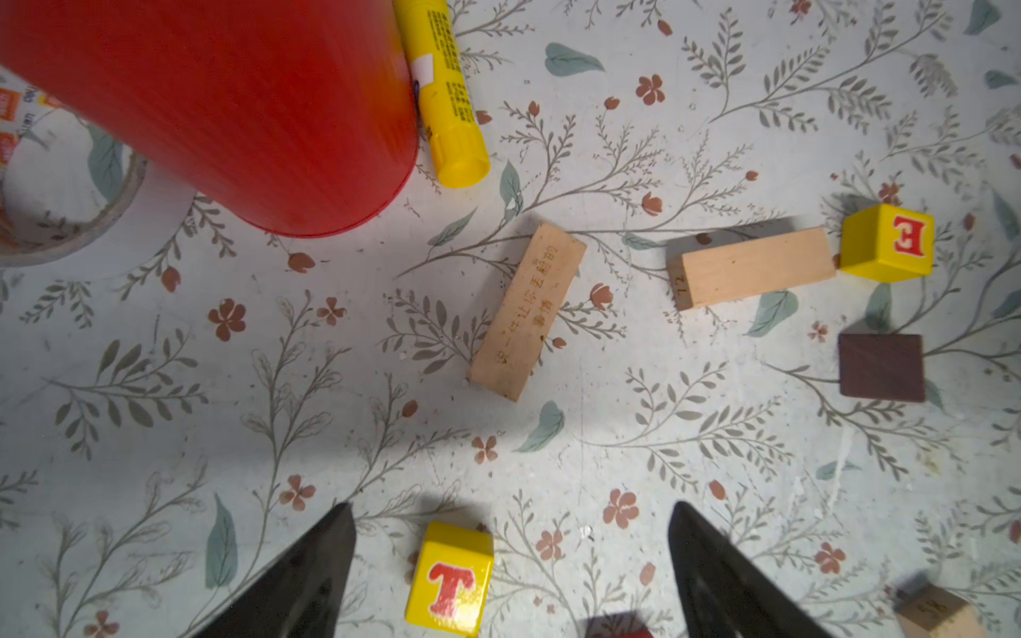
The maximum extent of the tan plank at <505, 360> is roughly 0.07 m.
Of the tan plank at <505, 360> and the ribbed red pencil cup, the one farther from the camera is the tan plank.
